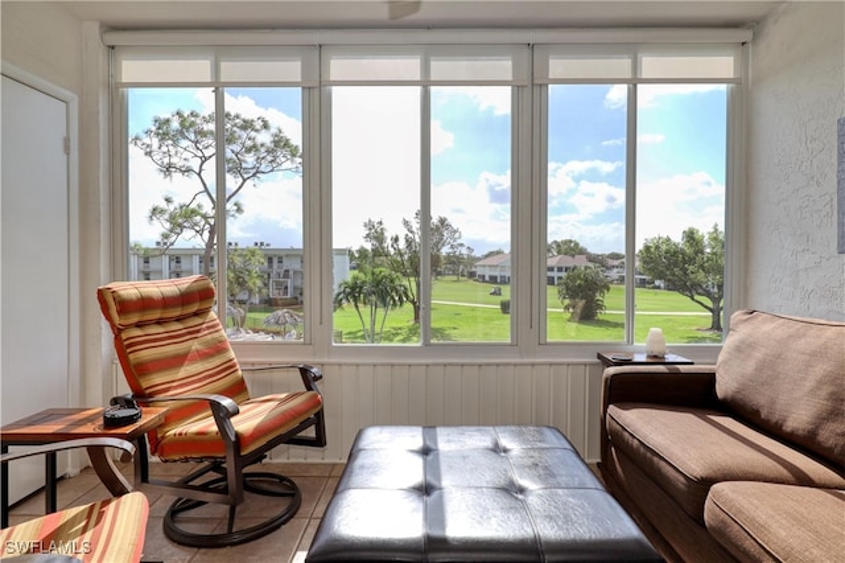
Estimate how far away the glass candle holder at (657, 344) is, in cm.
242.2
